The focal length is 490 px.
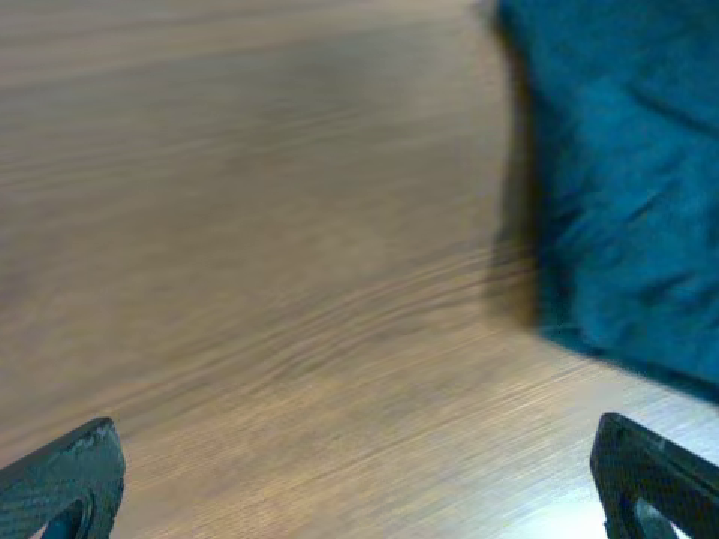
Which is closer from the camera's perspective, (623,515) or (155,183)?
(623,515)

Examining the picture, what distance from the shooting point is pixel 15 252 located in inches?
12.26

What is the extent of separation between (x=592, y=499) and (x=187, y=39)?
18.09 inches

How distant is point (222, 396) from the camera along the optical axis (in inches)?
11.81

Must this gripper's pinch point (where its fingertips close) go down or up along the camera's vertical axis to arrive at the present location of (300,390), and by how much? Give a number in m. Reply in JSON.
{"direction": "down", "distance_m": 0.043}

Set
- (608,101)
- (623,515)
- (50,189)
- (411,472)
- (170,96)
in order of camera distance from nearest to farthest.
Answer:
(623,515) < (411,472) < (50,189) < (170,96) < (608,101)

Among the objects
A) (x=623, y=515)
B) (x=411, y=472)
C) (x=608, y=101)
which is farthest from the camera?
(x=608, y=101)

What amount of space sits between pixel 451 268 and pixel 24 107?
33.4 cm

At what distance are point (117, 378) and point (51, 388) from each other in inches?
1.43

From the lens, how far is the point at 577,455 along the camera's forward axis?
32.5 centimetres

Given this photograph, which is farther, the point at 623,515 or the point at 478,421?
the point at 478,421

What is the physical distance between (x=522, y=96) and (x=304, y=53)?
0.657 feet

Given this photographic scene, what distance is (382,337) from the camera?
1.092 ft

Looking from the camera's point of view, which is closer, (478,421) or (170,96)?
(478,421)

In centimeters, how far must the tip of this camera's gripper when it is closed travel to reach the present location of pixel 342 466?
22.0

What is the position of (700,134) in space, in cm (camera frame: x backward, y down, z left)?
(-45.8, -12.9, -32.5)

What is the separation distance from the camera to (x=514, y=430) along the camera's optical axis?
32.4 centimetres

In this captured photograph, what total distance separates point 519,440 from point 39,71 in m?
0.440

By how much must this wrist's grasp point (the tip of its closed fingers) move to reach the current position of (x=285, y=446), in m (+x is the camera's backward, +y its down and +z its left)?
(-0.200, 0.074, 0.044)

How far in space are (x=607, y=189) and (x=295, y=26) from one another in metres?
0.305

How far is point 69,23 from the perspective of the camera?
387 mm

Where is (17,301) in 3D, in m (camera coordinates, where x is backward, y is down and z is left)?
(-0.300, 0.020, 0.212)

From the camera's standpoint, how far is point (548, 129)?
43.2cm

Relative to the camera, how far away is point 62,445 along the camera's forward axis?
0.260 ft

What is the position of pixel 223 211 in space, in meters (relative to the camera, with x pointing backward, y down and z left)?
(-0.348, -0.041, 0.097)

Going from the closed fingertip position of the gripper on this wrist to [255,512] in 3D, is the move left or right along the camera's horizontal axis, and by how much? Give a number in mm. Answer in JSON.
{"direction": "left", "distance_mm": 59}

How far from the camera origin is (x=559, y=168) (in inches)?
16.30
